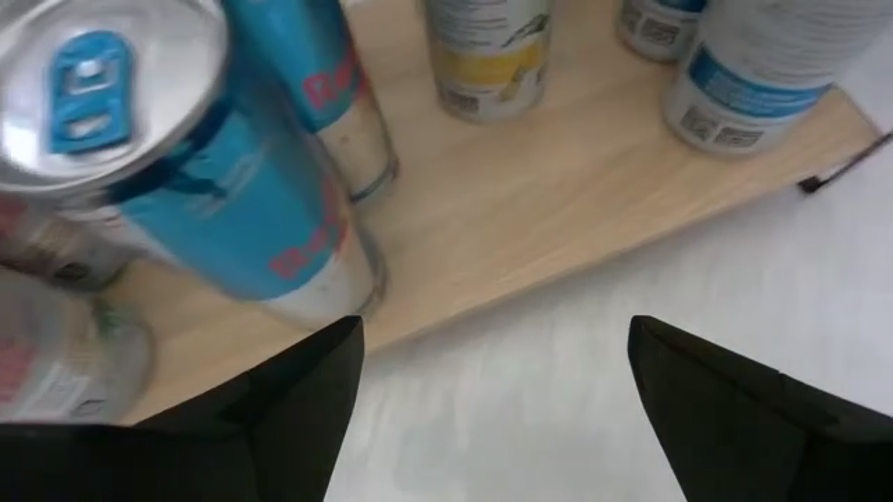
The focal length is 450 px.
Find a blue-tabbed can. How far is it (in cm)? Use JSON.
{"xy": [165, 151], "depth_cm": 7.6}
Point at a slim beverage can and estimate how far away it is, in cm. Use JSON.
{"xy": [76, 343], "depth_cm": 16.1}
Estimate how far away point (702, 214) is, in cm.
20.2
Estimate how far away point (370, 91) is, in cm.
17.2
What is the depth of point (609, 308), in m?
0.238
